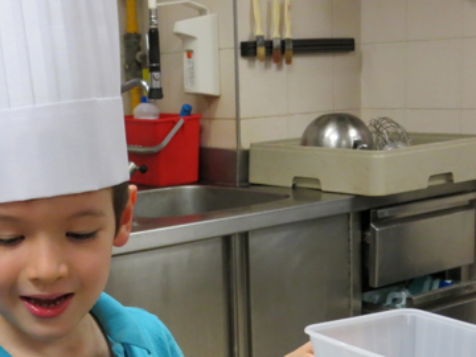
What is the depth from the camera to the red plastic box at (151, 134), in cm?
266.2
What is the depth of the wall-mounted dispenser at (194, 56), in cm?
260.5
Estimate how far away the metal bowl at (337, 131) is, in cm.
245.5
